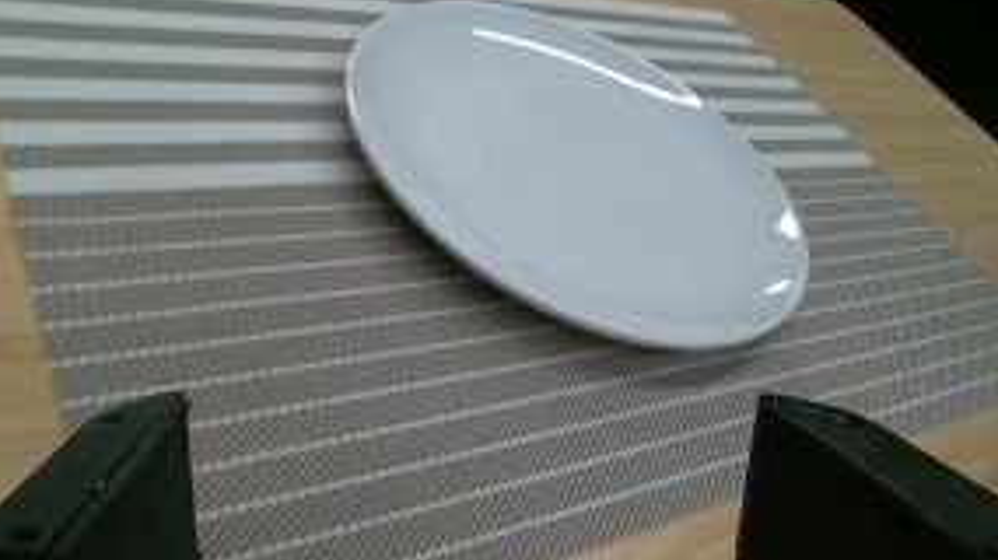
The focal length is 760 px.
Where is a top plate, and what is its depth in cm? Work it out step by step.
Position in the image: (565, 166)
Endpoints: (348, 61), (805, 290)
Size in the image = √((805 − 348)² + (290 − 61)²) = 511 px
True size ≈ 19.8 cm
Depth = focal length × true size ÷ size in the image = 760 × 19.8 ÷ 511 = 29.4 cm
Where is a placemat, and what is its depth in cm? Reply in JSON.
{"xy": [442, 439], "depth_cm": 22.2}
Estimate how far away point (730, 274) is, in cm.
30.5
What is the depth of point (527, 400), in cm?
24.1
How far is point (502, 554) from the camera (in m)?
0.206
